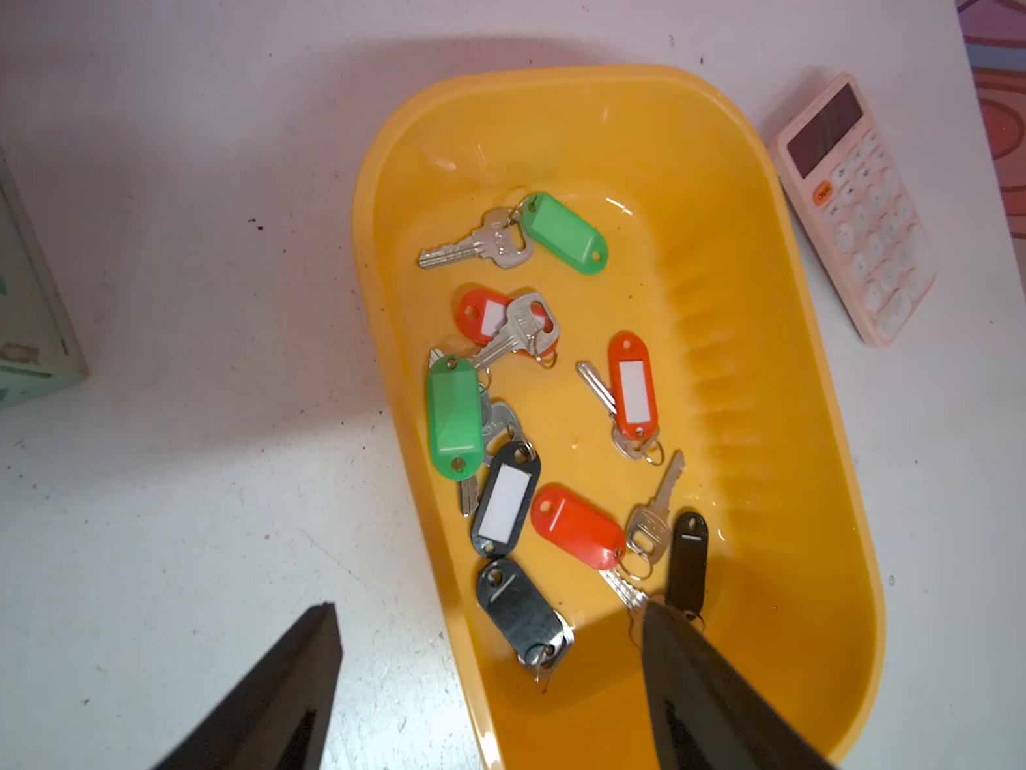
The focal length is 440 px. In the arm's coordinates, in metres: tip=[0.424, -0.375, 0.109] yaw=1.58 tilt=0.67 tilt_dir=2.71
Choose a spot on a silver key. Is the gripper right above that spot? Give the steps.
Silver key: at (492, 242)
Going straight down, the gripper lands at: (450, 584)
Error right in the image: about 0.032 m
Error up in the image: about 0.127 m
Image right, in the arm's axes = (cos(yaw), sin(yaw)) = (cos(1.58), sin(1.58)) = (-0.009, 1.000)
Image up, in the arm's axes = (-sin(yaw), cos(yaw)) = (-1.000, -0.009)
Move = error right * image right + error up * image up = 0.032 * (-0.009, 1.000) + 0.127 * (-1.000, -0.009) = (-0.127, 0.031) m
New position = tip + move = (0.424, -0.375) + (-0.127, 0.031) = (0.297, -0.344) m
Distance to move = sqrt((-0.127)^2 + 0.031^2) = 0.131 m
Lined up (within 0.02 m)? 0.131 >= 0.02, so no
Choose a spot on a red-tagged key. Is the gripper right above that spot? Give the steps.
Red-tagged key: at (570, 523)
Going straight down, the gripper lands at: (450, 584)
Error right in the image: about 0.070 m
Error up in the image: about 0.004 m
Image right, in the arm's axes = (cos(yaw), sin(yaw)) = (cos(1.58), sin(1.58)) = (-0.009, 1.000)
Image up, in the arm's axes = (-sin(yaw), cos(yaw)) = (-1.000, -0.009)
Move = error right * image right + error up * image up = 0.070 * (-0.009, 1.000) + 0.004 * (-1.000, -0.009) = (-0.005, 0.070) m
New position = tip + move = (0.424, -0.375) + (-0.005, 0.070) = (0.419, -0.305) m
Distance to move = sqrt((-0.005)^2 + 0.070^2) = 0.070 m
Lined up (within 0.02 m)? 0.070 >= 0.02, so no
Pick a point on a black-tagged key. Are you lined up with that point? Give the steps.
Black-tagged key: at (517, 465)
Going straight down, the gripper lands at: (450, 584)
Error right in the image: about 0.043 m
Error up in the image: about 0.030 m
Image right, in the arm's axes = (cos(yaw), sin(yaw)) = (cos(1.58), sin(1.58)) = (-0.009, 1.000)
Image up, in the arm's axes = (-sin(yaw), cos(yaw)) = (-1.000, -0.009)
Move = error right * image right + error up * image up = 0.043 * (-0.009, 1.000) + 0.030 * (-1.000, -0.009) = (-0.030, 0.043) m
New position = tip + move = (0.424, -0.375) + (-0.030, 0.043) = (0.394, -0.332) m
Distance to move = sqrt((-0.030)^2 + 0.043^2) = 0.052 m
Lined up (within 0.02 m)? 0.052 >= 0.02, so no
